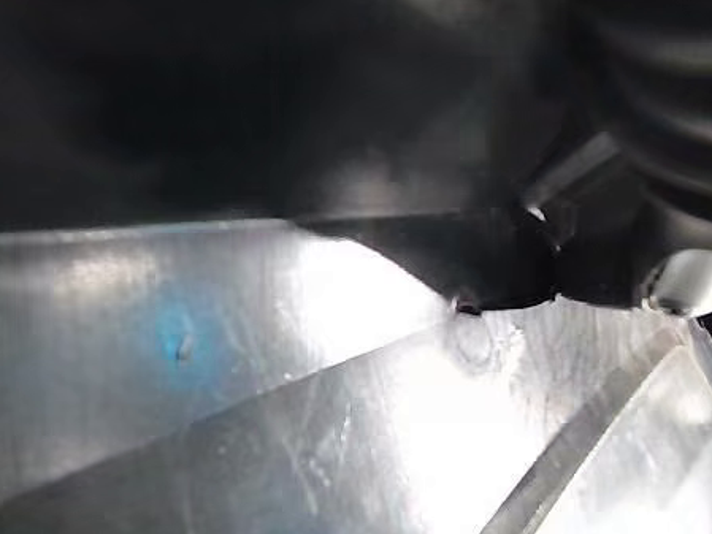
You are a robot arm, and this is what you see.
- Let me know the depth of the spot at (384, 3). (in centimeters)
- Approximately 4.2 centimeters.
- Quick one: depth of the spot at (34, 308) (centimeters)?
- Close to 4.3 centimeters.
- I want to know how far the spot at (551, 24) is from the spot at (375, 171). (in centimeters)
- Best guess: 2.3 centimeters.
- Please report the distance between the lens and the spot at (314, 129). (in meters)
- The spot at (314, 129) sits about 0.050 meters away.
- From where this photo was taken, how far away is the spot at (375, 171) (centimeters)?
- 5.9 centimeters.
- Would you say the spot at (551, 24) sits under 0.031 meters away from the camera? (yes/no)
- no
